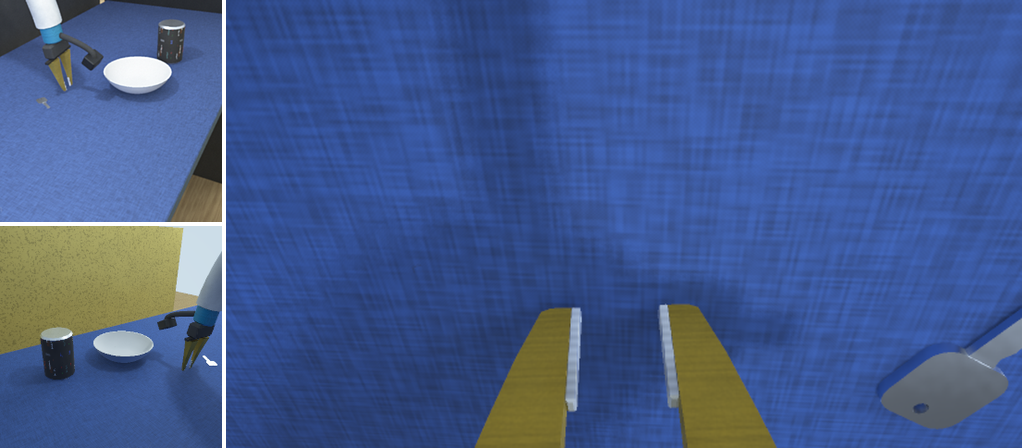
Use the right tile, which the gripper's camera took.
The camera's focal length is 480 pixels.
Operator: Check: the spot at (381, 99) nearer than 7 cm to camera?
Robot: No.
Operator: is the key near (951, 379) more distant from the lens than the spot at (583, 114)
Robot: Yes.
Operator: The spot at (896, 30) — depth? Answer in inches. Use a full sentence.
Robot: Relative to the camera, the spot at (896, 30) sits at a depth of 3.1 in.
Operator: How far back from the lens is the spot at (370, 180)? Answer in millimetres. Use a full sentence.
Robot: In camera coordinates, the spot at (370, 180) has a depth of 102 mm.
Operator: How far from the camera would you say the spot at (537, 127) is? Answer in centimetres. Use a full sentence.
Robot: Seen from the camera, the spot at (537, 127) lies at a depth of 9.3 cm.
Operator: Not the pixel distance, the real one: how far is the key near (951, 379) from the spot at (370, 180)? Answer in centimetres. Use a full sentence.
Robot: The segment joining the key near (951, 379) and the spot at (370, 180) has a length of 14.3 cm.
